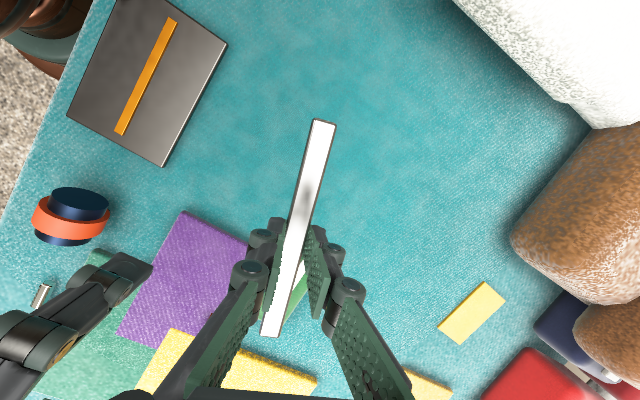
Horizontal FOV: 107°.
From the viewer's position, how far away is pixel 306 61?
0.41 meters

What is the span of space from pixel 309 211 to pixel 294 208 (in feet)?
0.04

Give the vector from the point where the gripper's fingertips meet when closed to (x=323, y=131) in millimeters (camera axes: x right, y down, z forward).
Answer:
(20, -79, -5)

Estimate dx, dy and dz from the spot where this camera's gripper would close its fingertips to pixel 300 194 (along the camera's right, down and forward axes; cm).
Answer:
(0.4, -3.7, 0.4)

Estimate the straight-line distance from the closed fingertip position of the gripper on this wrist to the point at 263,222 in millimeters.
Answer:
323

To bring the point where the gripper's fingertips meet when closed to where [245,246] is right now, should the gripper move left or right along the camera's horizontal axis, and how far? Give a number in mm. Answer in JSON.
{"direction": "left", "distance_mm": 127}

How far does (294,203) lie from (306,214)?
1.2 centimetres

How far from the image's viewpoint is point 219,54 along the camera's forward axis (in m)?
0.39

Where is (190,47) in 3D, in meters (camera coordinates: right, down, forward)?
(-0.206, -0.242, 0.378)

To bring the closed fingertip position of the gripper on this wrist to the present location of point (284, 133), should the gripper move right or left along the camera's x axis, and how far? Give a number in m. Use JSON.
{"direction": "left", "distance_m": 0.048}

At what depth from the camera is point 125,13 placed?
358 millimetres

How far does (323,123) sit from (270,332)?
170mm

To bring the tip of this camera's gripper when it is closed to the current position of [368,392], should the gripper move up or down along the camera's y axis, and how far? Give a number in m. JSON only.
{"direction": "down", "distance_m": 0.030}

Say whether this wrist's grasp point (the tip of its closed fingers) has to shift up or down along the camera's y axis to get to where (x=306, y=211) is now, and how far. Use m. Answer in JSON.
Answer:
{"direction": "up", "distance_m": 0.025}

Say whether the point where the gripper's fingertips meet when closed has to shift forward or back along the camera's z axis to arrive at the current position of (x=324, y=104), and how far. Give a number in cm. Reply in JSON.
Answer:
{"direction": "forward", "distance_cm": 26.8}

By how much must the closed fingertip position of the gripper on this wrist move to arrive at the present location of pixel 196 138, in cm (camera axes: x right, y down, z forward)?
(-20.2, -14.2, 25.7)

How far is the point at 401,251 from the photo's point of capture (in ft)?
1.73

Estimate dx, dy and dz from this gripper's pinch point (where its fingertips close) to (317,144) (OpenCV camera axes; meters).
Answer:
(0.016, -0.071, -0.004)

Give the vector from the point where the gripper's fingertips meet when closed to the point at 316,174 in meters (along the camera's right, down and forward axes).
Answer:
(0.015, -0.051, 0.002)

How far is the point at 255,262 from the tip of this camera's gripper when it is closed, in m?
0.06
